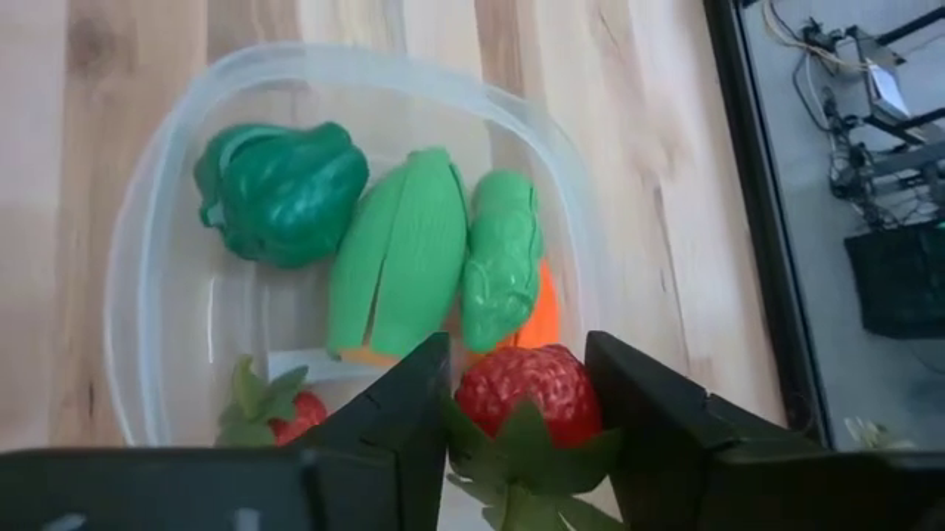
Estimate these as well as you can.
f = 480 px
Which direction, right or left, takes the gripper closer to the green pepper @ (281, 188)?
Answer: left
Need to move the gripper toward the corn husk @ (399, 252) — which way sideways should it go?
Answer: left
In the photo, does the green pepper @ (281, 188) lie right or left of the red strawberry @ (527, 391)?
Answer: left
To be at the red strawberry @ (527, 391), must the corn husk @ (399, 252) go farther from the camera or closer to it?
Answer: closer
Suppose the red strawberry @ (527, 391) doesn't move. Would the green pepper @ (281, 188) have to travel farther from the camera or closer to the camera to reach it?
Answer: closer
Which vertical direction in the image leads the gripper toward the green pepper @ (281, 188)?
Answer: up
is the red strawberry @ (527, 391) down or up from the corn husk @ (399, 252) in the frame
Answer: down
